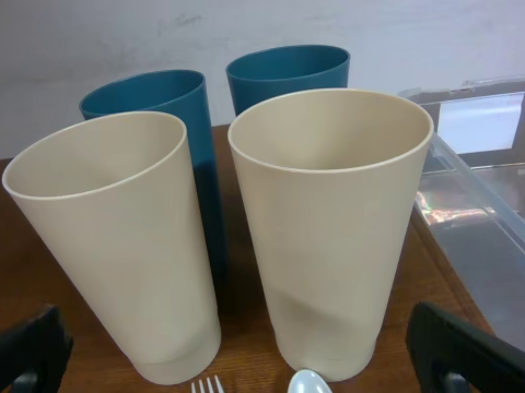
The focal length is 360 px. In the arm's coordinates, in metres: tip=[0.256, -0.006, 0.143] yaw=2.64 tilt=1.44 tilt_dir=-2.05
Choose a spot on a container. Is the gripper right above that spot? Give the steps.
Container: at (511, 114)
Going straight down, the gripper lands: below the image
Offset right in the image ≈ 0.267 m
Offset up in the image ≈ 0.289 m
Image right, in the arm's axes = (cos(yaw), sin(yaw)) = (cos(2.64), sin(2.64)) = (-0.877, 0.481)
Image up, in the arm's axes = (-sin(yaw), cos(yaw)) = (-0.481, -0.877)
Move = offset right × image right + offset up × image up = 0.267 × (-0.877, 0.481) + 0.289 × (-0.481, -0.877) = (-0.373, -0.125) m
Target = tip + move = (0.256, -0.006) + (-0.373, -0.125) = (-0.117, -0.131) m
Distance to move = √((-0.373)² + (-0.125)²) = 0.393 m
Lined up (within 0.02 m)? 0.393 ≥ 0.02, so no
